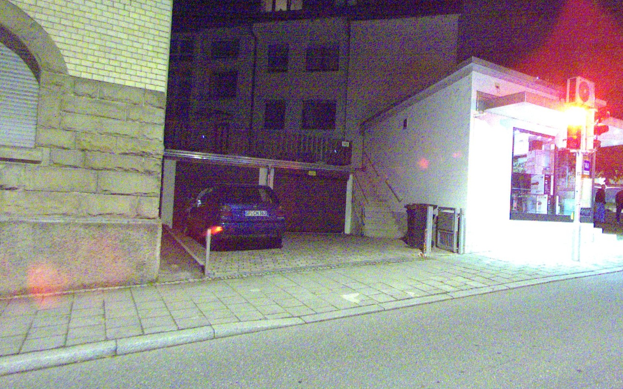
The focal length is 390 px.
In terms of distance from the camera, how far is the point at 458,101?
9.14 m

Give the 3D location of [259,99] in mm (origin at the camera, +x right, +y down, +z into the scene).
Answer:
(-2538, -4514, 19440)

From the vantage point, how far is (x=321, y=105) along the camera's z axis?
61.6ft

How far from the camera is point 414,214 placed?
9683 millimetres

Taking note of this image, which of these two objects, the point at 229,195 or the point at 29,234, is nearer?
the point at 29,234

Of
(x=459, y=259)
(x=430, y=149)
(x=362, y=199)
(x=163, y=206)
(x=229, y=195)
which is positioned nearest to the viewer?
(x=459, y=259)

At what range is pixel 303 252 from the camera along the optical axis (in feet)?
26.6

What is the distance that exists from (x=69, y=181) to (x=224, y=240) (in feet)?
14.7

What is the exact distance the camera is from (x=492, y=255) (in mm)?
8154

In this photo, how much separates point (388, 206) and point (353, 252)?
215 inches

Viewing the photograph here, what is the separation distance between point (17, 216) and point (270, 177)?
8.33 meters

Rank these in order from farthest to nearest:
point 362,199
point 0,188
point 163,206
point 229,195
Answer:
point 362,199 > point 163,206 > point 229,195 > point 0,188

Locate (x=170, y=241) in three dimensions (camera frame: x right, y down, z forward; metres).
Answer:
(-3.08, 0.99, 8.87)

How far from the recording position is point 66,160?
5293mm

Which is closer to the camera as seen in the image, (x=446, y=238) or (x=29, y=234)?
(x=29, y=234)

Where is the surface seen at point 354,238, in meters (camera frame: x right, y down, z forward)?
(1.17, 1.15, 10.53)

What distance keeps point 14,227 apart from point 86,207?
0.78m

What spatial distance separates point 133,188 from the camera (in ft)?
18.6

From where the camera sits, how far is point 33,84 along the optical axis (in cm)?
527

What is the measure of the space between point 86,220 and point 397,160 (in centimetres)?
938

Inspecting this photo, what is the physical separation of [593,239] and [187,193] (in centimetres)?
1197

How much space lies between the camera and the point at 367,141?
15.9 metres

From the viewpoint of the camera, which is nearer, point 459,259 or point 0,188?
point 0,188
